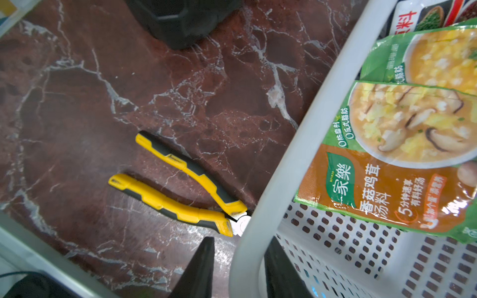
[request] How far are the fingers' ends from the green packet at pixel (391, 173) in centimeters? Number only.
[reply] 14.7
